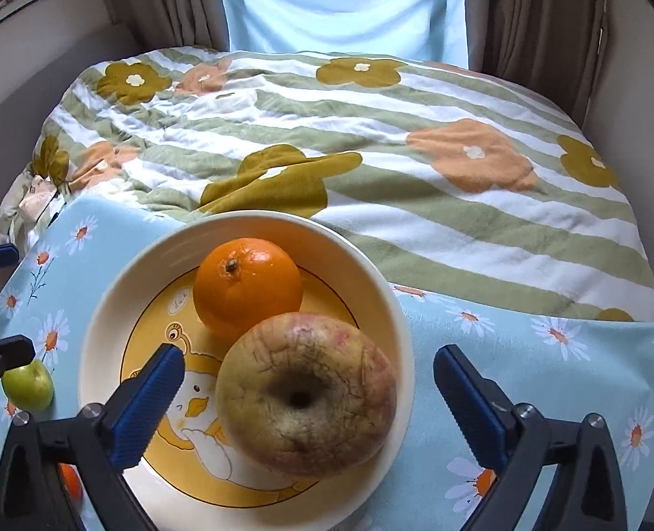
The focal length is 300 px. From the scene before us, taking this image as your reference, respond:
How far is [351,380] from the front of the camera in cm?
9.6

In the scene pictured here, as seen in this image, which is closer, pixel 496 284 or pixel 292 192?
pixel 496 284

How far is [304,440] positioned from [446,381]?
0.181 feet

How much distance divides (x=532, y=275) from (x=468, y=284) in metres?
0.12

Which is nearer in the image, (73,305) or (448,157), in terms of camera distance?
(73,305)

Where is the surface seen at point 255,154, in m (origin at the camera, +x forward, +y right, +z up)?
(0.577, -0.148, 0.233)

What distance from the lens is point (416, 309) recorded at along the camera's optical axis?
182mm

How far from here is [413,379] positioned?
0.402 feet

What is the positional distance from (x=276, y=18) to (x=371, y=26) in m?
0.44

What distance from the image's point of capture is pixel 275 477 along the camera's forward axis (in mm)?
124

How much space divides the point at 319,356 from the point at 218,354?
0.302ft

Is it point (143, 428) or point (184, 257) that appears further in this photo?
point (184, 257)

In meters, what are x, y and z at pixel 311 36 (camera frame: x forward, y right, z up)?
(1.036, -0.050, 1.037)

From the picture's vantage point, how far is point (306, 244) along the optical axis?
176 mm

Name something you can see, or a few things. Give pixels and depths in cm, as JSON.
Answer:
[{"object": "bowl", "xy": [105, 344], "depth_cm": 15.0}, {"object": "apple", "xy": [307, 392], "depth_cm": 9.3}, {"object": "orange", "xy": [248, 287], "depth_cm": 13.5}]

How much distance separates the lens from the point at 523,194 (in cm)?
45.5

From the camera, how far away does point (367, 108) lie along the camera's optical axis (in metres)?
0.63

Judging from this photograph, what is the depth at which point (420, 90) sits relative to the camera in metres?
0.66
